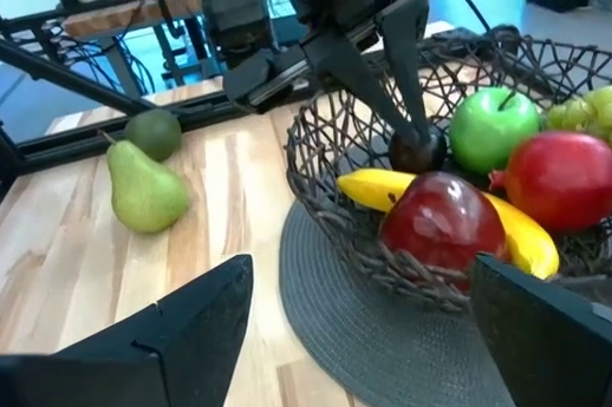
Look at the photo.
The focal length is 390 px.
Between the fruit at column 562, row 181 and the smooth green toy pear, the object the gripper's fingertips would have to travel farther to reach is the smooth green toy pear.
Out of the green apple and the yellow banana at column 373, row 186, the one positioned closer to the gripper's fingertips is the yellow banana.
